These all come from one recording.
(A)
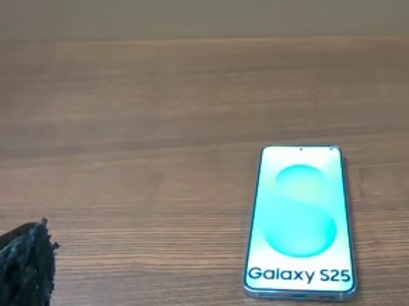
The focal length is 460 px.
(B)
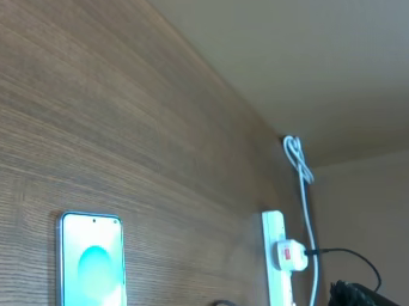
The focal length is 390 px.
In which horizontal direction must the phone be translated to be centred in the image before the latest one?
Left
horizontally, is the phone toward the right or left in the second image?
Left
